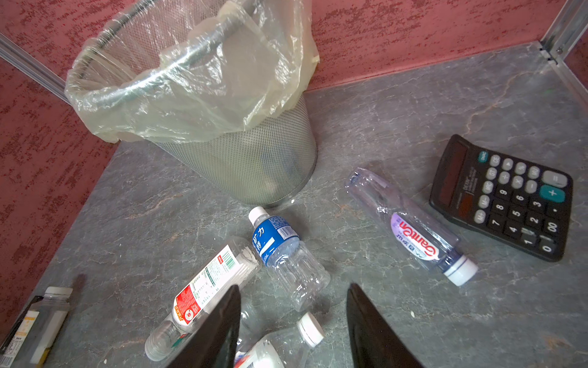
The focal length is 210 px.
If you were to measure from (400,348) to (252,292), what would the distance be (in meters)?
0.321

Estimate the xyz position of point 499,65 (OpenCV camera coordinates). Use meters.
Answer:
(0.389, -0.197, 0.384)

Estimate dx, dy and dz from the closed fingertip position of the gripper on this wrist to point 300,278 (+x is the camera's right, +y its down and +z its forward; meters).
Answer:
(0.015, 0.074, 0.182)

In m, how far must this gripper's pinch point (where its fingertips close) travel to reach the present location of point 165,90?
0.169

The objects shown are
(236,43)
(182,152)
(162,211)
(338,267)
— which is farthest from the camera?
(162,211)

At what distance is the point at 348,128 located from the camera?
0.431 meters

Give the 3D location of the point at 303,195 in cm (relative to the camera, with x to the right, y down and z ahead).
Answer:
(2.4, 3.0, 39.4)

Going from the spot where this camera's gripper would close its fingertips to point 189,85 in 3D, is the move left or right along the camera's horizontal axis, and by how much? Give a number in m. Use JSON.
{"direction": "left", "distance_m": 0.080}

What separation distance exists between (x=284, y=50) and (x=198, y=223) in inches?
14.79

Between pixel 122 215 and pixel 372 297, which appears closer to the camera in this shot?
pixel 372 297

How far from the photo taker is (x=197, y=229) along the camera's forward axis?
434 mm

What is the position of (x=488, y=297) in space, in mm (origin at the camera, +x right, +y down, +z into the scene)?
(237, 133, 247)

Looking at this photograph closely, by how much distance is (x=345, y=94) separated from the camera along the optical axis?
47.7cm

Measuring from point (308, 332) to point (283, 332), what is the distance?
0.039m

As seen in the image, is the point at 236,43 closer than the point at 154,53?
Yes

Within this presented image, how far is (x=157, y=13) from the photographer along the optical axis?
31.4 cm

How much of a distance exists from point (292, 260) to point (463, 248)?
230mm

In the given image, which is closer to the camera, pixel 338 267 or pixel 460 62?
pixel 338 267

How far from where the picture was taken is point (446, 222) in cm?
29.6

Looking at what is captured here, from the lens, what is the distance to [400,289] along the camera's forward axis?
278 mm

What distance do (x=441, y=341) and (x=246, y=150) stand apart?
0.318 m

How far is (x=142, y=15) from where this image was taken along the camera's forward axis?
1.002ft

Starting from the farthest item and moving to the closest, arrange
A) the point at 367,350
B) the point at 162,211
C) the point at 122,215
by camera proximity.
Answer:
the point at 122,215 → the point at 162,211 → the point at 367,350

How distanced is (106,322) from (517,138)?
0.780 meters

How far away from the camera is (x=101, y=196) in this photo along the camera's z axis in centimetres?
60.4

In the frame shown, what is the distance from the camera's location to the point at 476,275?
10.22 inches

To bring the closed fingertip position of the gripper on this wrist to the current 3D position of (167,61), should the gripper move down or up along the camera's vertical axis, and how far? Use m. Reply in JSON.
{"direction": "up", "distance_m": 0.134}
